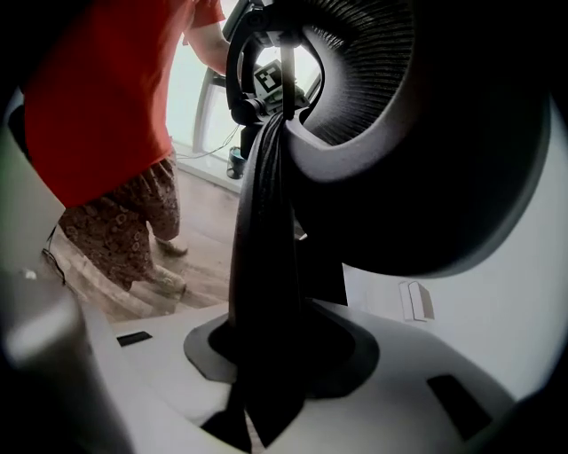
Operator: When you look at this picture and think about how far things are from the camera, which would you say is nearer, the spot at x=200, y=146 or the spot at x=169, y=310? Tell me briefly.
Robot: The spot at x=169, y=310 is closest.
Operator: Work out which of the spot at x=204, y=148 and the spot at x=194, y=244 is closer to the camera. Tell me briefly.
Robot: I'd say the spot at x=194, y=244.
Operator: Using depth, how far is the spot at x=169, y=310 from the spot at x=210, y=219? Tell me briefly.
Robot: Looks like 75.8 cm.
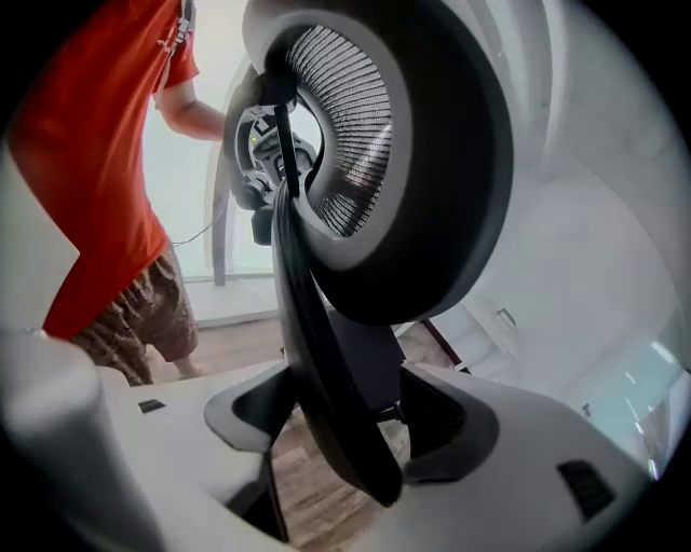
Operator: When you look at this picture and think about how far things are from the camera, which would you say is nearer, the spot at x=492, y=302 or the spot at x=243, y=265? Tell me briefly.
Robot: The spot at x=243, y=265 is closest.
Operator: Work out which of the spot at x=231, y=278 and the spot at x=240, y=342 is closer to the camera. Tell me briefly.
Robot: I'd say the spot at x=240, y=342.
Operator: Using depth, how far is the spot at x=489, y=291 from the spot at x=216, y=349? Tell me briefly.
Robot: Looks like 229.5 cm.
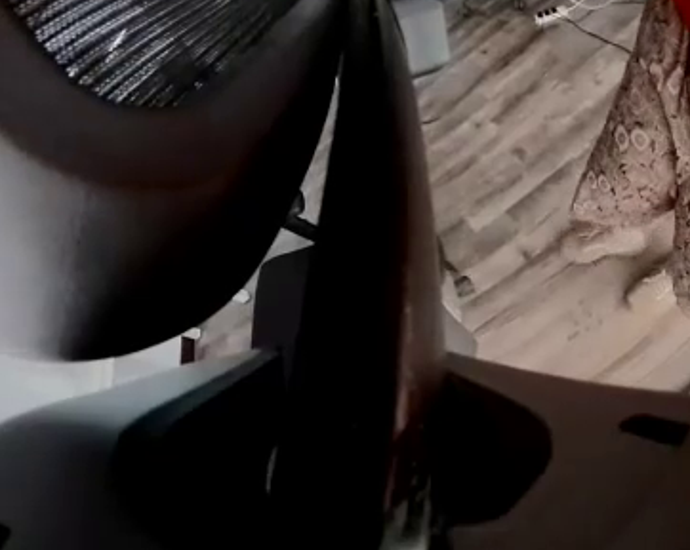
Operator: When you look at this picture and think about how far things are from the camera, which would you say is nearer, the spot at x=536, y=44 or the spot at x=580, y=324? Tell me briefly.
Robot: The spot at x=580, y=324 is closest.
Operator: Work out which of the spot at x=593, y=282 and the spot at x=473, y=33 is closer to the camera. Tell me briefly.
Robot: I'd say the spot at x=593, y=282.
Operator: Using depth, how far is the spot at x=498, y=141 from the spot at x=536, y=44? Tell me briefly.
Robot: Looks like 65.4 cm.
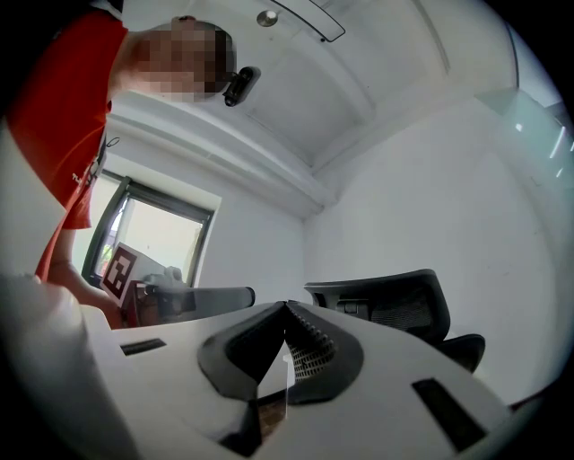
Operator: When you look at this picture and think about how far things are from the camera, which would you say is nearer, the spot at x=319, y=252 or the spot at x=247, y=179? Tell me briefly.
Robot: The spot at x=247, y=179 is closest.
Operator: Work out which of the spot at x=196, y=224 and the spot at x=343, y=181 is closer to the camera. Tell me briefly.
Robot: I'd say the spot at x=196, y=224.
Operator: Using depth, how far is the spot at x=196, y=224 from the spot at x=319, y=252? Tell me briefly.
Robot: Looks like 132.0 cm.
